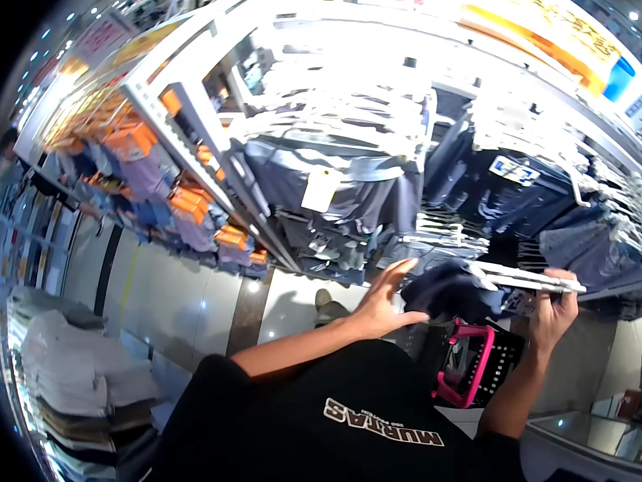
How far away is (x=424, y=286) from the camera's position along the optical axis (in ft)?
1.201

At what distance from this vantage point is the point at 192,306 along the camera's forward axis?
1.765 metres

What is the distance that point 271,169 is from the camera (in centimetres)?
43.7

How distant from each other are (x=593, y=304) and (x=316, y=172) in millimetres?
2913

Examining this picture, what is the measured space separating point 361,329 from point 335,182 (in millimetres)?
246

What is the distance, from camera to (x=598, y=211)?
301mm

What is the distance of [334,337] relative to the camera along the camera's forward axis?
389 mm

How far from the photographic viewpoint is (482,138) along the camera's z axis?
0.335 metres

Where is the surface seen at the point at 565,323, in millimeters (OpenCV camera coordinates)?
(332, 111, 213)

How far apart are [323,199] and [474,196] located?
34.6 centimetres

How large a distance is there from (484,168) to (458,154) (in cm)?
6.0

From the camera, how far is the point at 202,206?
2.061 feet

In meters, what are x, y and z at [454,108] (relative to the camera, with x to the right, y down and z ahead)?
(0.273, -0.296, 0.439)

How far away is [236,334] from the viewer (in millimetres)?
1631

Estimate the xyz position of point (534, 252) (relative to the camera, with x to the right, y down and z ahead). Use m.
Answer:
(0.741, 0.028, 0.660)

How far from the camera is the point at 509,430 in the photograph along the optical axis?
256 mm
